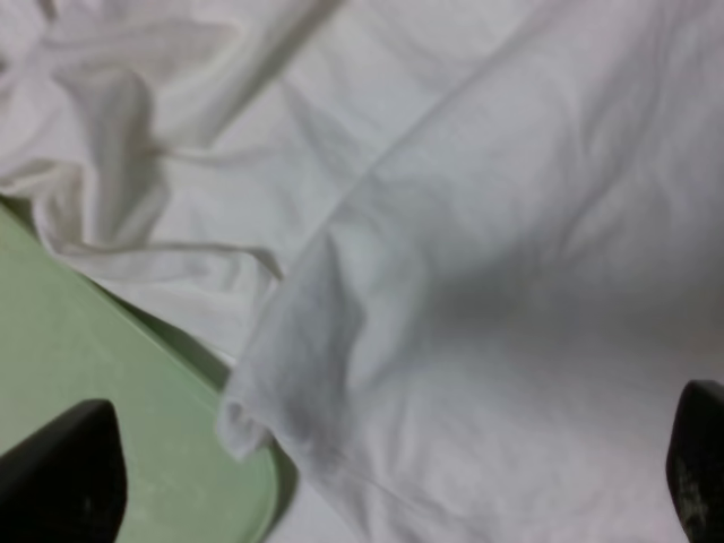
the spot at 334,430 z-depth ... 0.222 m
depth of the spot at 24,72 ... 0.238 m
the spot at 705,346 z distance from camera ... 0.211 m
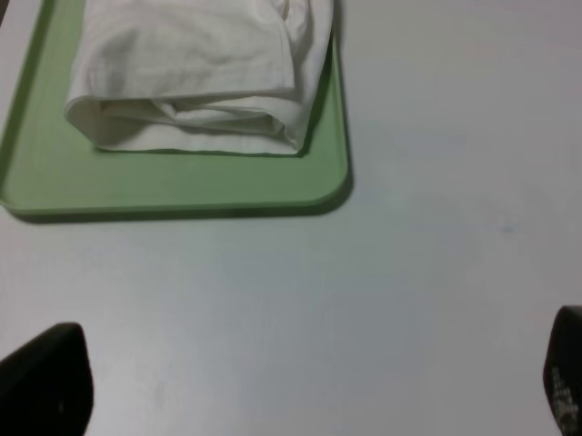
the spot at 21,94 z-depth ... 0.441 m
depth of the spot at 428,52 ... 0.476 m
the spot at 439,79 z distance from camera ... 0.455 m
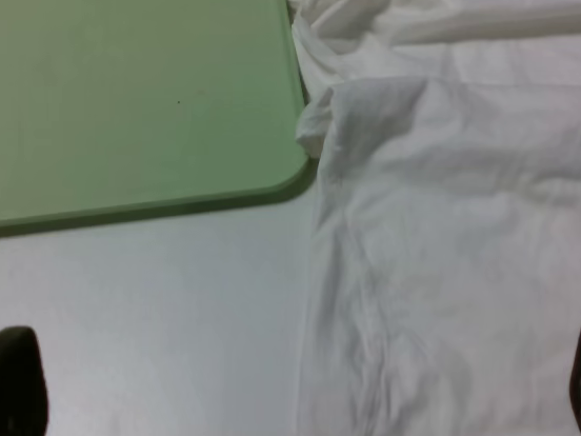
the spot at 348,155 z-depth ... 0.393 m
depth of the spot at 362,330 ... 0.330 m
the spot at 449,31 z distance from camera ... 0.454 m
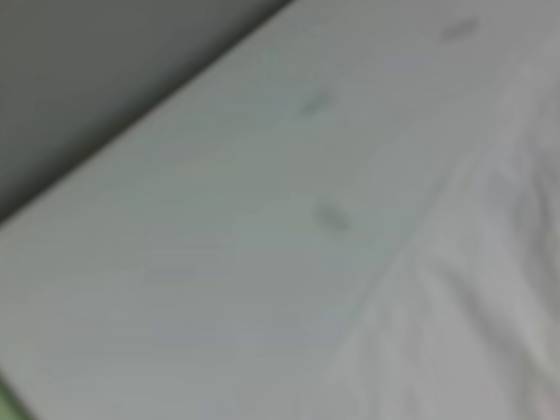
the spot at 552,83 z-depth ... 0.633 m
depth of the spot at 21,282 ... 0.639 m
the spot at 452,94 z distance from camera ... 0.656 m
